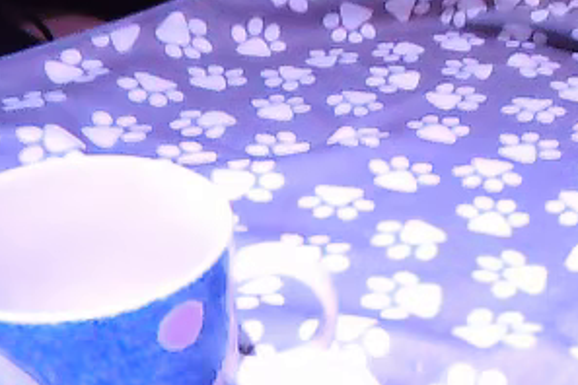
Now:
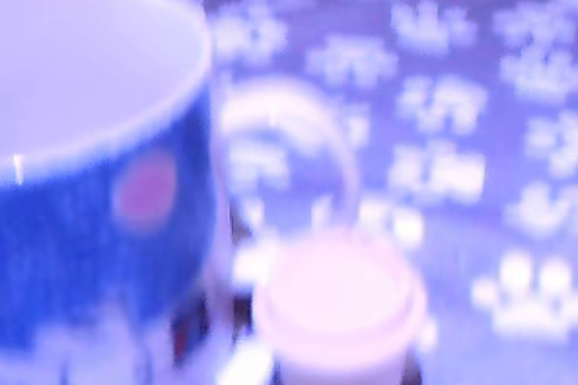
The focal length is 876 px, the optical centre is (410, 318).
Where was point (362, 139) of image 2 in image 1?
[342, 271]
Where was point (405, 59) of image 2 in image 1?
[380, 205]
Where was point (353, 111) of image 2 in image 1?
[336, 250]
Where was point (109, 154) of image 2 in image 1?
[160, 299]
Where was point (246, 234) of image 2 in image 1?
[249, 352]
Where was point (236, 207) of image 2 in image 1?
[243, 333]
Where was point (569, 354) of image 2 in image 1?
out of view
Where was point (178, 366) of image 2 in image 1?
out of view
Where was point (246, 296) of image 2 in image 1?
out of view
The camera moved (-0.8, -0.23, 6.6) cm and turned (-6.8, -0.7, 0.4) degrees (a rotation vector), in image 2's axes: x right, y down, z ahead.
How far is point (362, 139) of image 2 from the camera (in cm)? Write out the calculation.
Same point in image 1: (342, 271)
Lens distortion: small
Corrected for the turn = (342, 271) rotated by (6.8, 0.7, -0.4) degrees = (351, 166)
Disparity in y = 166 - 139 = 27 px
Pixels from centre = 166 - 318 = -152 px
Depth = (focal length * move down - pixels from centre * move ahead) / disparity = (876 * (-0.23) - (-152) * 6.6) / 27 = (-201.48 - (-1003.2)) / 27 = 801.72 / 27 = 29.7 cm
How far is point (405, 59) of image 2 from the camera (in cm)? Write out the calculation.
Same point in image 1: (380, 205)
Lens distortion: small
Corrected for the turn = (380, 205) rotated by (6.8, 0.7, -0.4) degrees = (389, 97)
Disparity in y = 97 - 59 = 38 px
Pixels from centre = 97 - 318 = -221 px
Depth = (focal length * move down - pixels from centre * move ahead) / disparity = (876 * (-0.23) - (-221) * 6.6) / 38 = (-201.48 - (-1458.6)) / 38 = 1257.12 / 38 = 33.1 cm
